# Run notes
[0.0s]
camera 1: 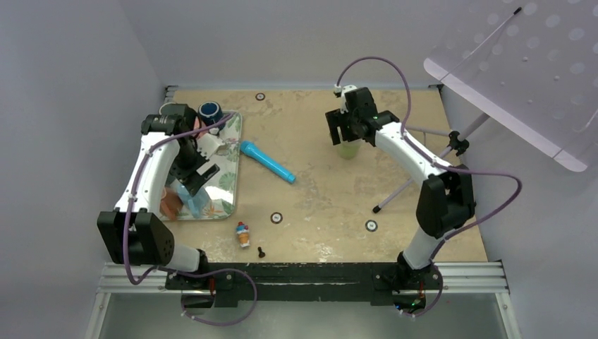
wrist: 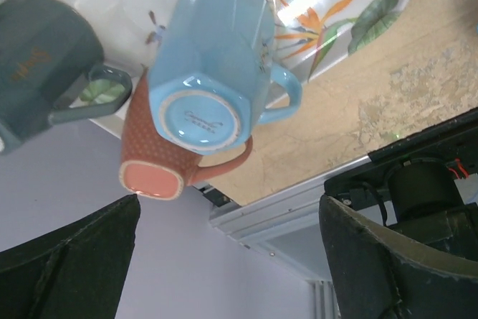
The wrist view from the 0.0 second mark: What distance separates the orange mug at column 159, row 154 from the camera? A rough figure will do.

23 centimeters.

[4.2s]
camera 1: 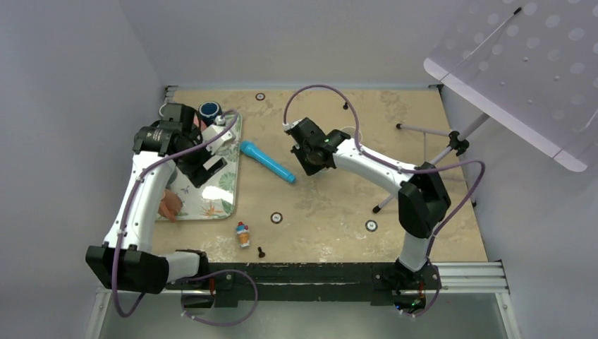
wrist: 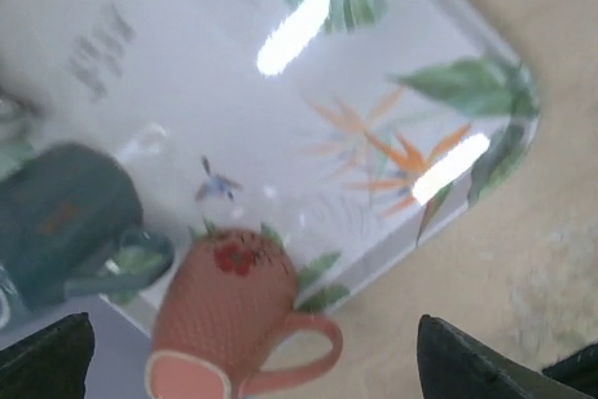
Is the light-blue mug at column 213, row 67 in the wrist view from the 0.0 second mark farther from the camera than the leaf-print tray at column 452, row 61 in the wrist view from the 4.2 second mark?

No.

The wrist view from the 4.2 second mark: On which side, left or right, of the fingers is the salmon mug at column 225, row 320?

Left.

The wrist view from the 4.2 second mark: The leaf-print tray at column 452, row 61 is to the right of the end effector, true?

Yes.

